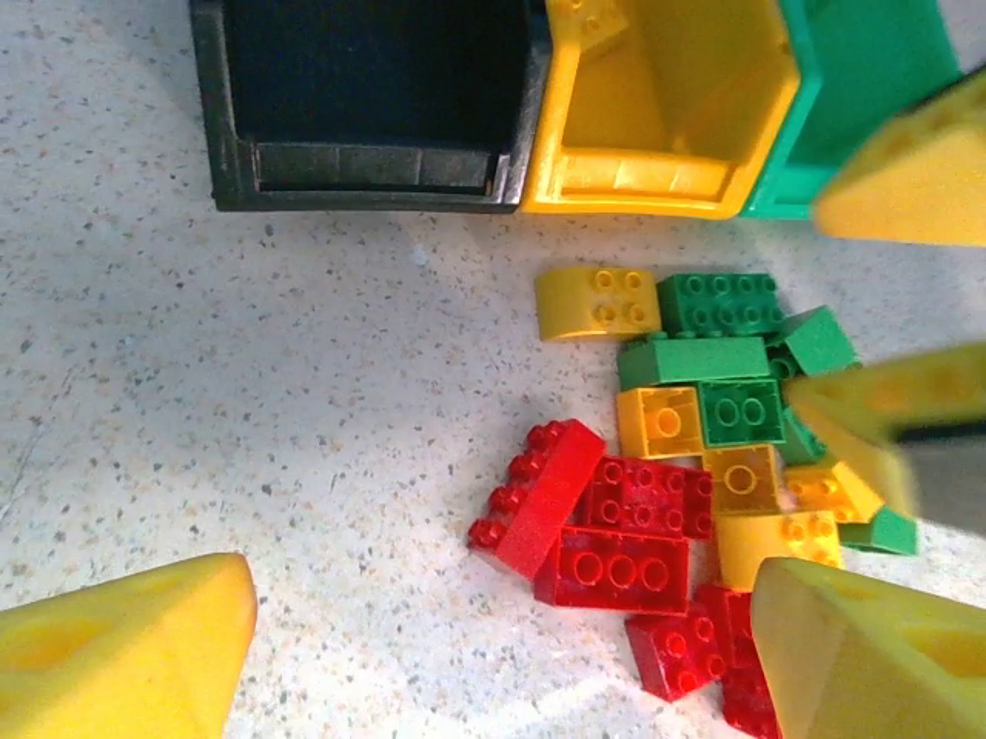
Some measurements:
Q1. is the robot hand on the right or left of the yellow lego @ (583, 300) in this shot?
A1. Left

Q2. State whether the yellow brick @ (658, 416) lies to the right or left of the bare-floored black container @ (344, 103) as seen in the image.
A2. Right

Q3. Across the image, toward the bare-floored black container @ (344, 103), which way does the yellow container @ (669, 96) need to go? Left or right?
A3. Left

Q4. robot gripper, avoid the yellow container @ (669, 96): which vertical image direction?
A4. Down

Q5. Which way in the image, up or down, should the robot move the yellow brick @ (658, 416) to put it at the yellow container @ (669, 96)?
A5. Up

